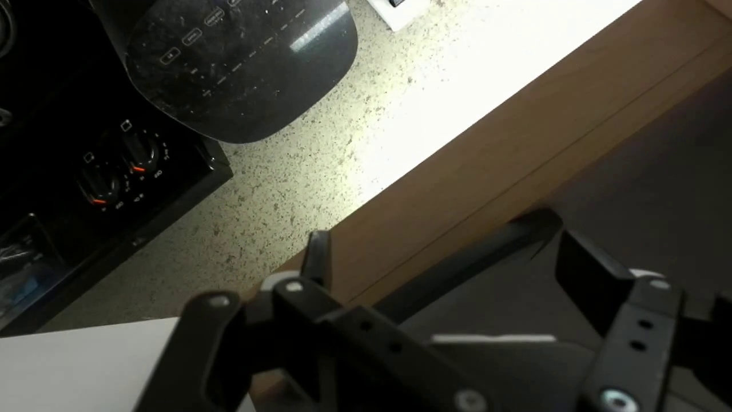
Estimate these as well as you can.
The estimated depth of the lid at (469, 264) from the camera is 255 mm.
Relative to the camera, the point at (71, 320) sits at a depth of 721 mm.
By my estimate, the point at (132, 245) is 614 mm from the camera.
The photo places the point at (24, 317) at a depth of 602 mm.
The distance between the lens and the point at (293, 58) is 547 mm.
Looking at the point at (330, 148) and the point at (675, 303), what sits nearer the lens is the point at (675, 303).
The range from the camera to the point at (146, 60) is 451 mm.
